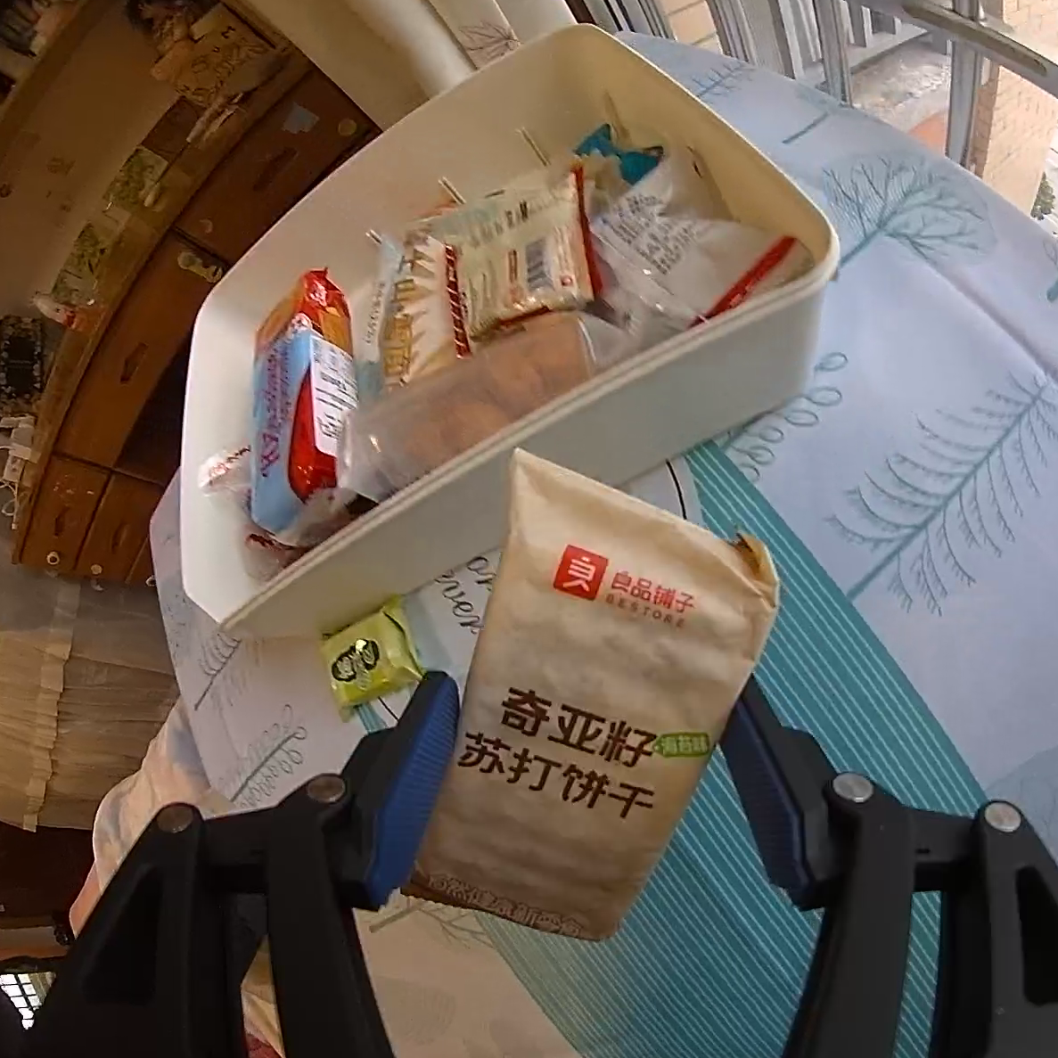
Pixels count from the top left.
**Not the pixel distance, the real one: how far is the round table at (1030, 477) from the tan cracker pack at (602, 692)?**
20.2 cm

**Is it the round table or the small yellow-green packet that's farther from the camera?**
the small yellow-green packet

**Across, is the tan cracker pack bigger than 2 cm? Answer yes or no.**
yes

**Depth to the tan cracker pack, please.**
10.7 cm

